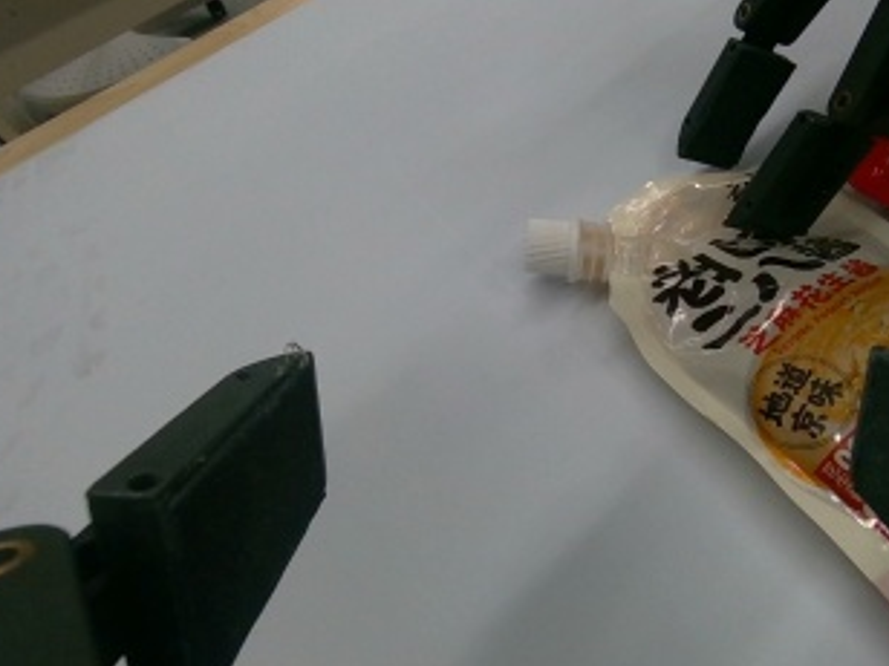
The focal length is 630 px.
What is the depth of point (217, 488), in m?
0.069
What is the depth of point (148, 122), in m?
0.334
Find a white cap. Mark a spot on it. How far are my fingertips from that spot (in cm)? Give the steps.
Where the fingertips would meet: at (576, 384), depth ~ 11.4 cm
White cap: at (567, 243), depth ~ 19.3 cm
Forward = object depth - fingertip depth = 19.3 - 11.4 = 7.9 cm
Right of the fingertips ~ 0.4 cm
Down from the fingertips ~ -3.8 cm
Straight-line distance = sqrt(forward**2 + right**2 + down**2) = sqrt(7.9**2 + 0.4**2 + (-3.8)**2) = 8.8 cm
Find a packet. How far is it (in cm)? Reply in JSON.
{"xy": [757, 318], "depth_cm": 17.2}
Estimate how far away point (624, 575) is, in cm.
15.2
